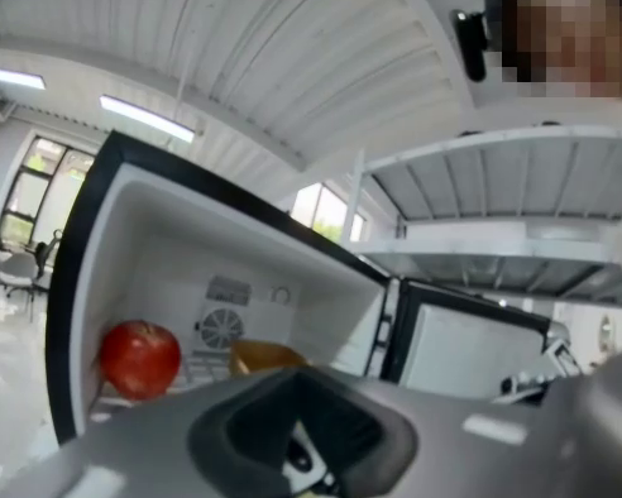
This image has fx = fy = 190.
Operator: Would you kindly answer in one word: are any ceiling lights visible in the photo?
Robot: Yes
Operator: Which is nearer in depth, point column 310, row 167 or point column 231, row 100?
Robot: Point column 231, row 100
Operator: please estimate depth for the apple located at column 140, row 359
Measure in m.
Robot: 0.11 m
Operator: dist the apple located at column 140, row 359 to point column 310, row 167 (m)?
Robot: 2.49 m
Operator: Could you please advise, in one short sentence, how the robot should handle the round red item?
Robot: Please grasp it gently around its sides to avoid bruising it.
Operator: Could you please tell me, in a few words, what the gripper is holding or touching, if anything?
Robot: Nothing that can be clearly seen.
